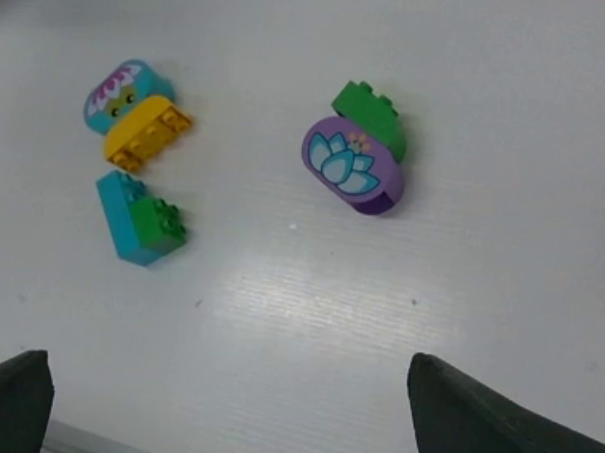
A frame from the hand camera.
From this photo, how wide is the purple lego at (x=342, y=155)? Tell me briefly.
About 1.5 inches, judging by the image.
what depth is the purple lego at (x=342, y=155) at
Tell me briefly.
14.6 inches or so.
